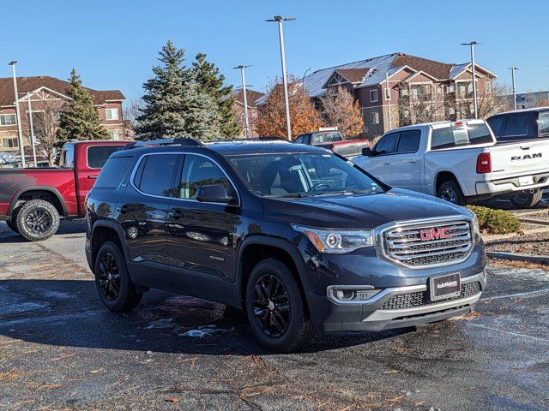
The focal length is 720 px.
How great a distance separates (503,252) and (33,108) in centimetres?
7058

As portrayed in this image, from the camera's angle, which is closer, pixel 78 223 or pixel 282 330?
pixel 282 330

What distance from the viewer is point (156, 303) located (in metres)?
8.33

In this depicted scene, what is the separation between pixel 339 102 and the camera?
75812 millimetres

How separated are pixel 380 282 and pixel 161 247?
257cm

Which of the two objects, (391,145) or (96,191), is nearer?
(96,191)

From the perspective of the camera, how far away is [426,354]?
18.6 feet

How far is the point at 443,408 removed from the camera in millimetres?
4512

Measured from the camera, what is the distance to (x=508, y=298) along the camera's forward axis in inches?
294

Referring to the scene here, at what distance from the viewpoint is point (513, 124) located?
17.1 metres

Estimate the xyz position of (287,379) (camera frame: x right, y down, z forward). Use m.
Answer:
(0.10, 1.26, 5.21)

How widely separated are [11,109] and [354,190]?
3140 inches

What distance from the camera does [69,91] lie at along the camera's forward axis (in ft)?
217

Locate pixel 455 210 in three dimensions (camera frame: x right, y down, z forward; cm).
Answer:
(150, 4, 598)

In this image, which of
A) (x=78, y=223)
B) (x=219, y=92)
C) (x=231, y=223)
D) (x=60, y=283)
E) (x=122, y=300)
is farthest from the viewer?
(x=219, y=92)

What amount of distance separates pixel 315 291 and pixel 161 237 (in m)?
2.18

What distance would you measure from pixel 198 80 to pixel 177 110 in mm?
13681

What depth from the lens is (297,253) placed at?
5570mm

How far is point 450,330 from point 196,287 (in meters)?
2.32

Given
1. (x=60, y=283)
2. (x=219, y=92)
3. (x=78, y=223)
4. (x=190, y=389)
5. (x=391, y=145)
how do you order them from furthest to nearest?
(x=219, y=92)
(x=78, y=223)
(x=391, y=145)
(x=60, y=283)
(x=190, y=389)

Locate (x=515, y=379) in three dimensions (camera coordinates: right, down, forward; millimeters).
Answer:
(1667, 1205, 4980)

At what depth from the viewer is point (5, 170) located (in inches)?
580

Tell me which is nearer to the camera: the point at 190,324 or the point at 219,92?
the point at 190,324
